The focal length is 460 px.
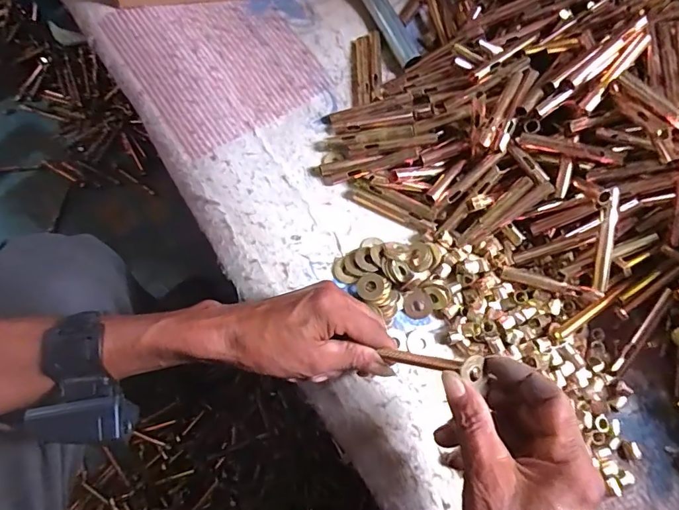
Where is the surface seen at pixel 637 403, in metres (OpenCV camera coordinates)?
(0.261, 0.130, 0.406)

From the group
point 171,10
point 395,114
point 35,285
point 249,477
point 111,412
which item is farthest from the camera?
point 249,477

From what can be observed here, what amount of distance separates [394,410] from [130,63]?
1.405 ft

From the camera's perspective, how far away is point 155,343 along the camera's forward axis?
32.6cm

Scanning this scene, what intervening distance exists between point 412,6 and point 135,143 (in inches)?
27.19

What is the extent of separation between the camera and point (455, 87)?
1.489 ft

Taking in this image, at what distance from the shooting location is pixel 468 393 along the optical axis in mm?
287

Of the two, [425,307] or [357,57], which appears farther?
[357,57]

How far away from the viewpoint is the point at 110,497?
73.9cm

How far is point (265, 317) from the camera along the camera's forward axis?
0.333 metres

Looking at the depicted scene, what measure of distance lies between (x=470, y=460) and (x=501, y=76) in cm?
33.8

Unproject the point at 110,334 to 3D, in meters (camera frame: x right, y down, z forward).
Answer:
(-0.163, 0.056, 0.330)

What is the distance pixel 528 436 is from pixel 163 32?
496 mm

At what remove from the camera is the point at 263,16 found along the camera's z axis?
506mm

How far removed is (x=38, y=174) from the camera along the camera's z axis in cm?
95.1

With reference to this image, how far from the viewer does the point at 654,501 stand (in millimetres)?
376

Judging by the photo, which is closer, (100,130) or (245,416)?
(245,416)

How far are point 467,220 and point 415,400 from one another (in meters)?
0.168

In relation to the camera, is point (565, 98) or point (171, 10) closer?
point (565, 98)

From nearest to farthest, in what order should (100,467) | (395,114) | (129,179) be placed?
(395,114) → (100,467) → (129,179)

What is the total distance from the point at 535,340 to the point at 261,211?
0.266 m

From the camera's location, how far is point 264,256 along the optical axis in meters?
0.421

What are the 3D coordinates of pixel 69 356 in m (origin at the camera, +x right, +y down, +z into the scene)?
(-0.188, 0.070, 0.323)
